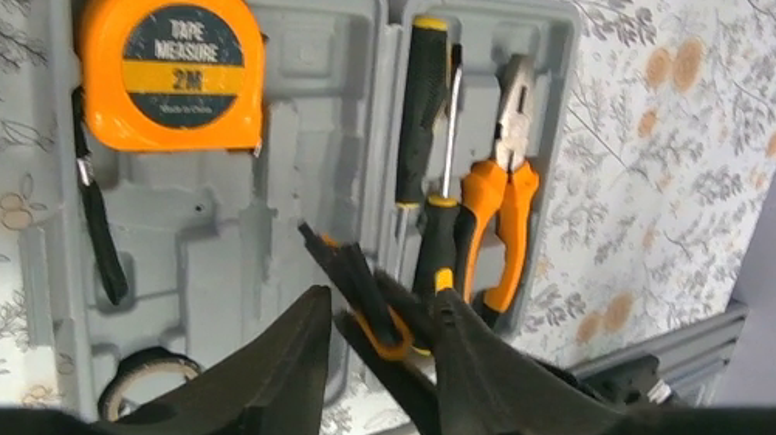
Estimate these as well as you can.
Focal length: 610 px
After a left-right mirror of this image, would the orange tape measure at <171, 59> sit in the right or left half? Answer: right
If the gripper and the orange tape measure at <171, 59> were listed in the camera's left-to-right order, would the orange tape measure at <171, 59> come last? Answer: no
